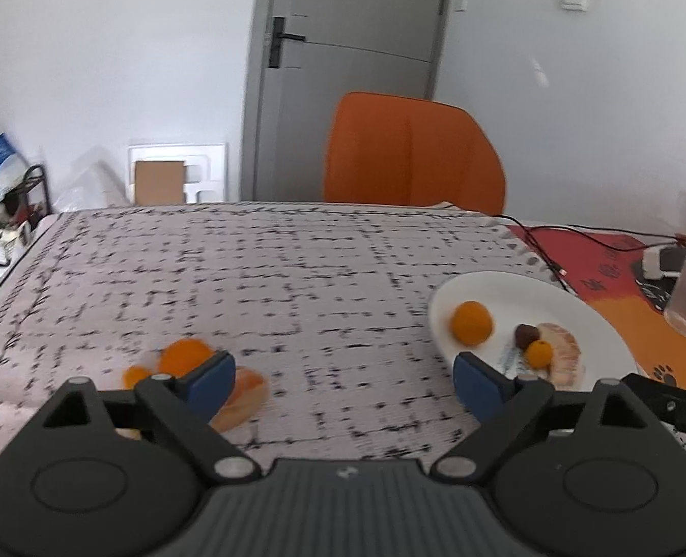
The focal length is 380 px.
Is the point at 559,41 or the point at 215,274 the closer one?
the point at 215,274

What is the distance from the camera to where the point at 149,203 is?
1.53 metres

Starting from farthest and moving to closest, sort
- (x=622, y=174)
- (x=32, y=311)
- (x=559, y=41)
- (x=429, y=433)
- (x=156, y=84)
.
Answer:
(x=156, y=84)
(x=559, y=41)
(x=622, y=174)
(x=32, y=311)
(x=429, y=433)

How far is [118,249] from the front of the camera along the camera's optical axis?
1.234 ft

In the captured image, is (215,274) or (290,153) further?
(290,153)

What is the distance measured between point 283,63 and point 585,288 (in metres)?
1.48

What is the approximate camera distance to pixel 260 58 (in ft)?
4.55

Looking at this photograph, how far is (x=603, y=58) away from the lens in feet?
2.38

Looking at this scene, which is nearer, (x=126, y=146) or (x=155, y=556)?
(x=155, y=556)

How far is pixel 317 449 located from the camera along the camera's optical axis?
0.725 ft

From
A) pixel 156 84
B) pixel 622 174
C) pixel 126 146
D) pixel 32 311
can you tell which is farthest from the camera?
pixel 126 146

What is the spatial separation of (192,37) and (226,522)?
1.72m

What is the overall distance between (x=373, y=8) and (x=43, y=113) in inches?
62.72

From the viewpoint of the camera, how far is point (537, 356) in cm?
29.0

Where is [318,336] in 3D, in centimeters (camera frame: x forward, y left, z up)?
(30.9, 2.0, -4.8)

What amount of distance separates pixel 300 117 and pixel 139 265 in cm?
141.6

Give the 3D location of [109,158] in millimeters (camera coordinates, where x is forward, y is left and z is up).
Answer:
(1436, 1073, 542)

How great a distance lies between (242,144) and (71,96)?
2.867ft

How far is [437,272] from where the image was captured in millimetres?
422

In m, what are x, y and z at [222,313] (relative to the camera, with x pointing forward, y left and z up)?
(0.312, 0.103, -0.030)

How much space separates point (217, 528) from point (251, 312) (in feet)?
0.92

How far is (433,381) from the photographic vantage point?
28.1 centimetres

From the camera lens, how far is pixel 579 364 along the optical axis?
28.0 centimetres
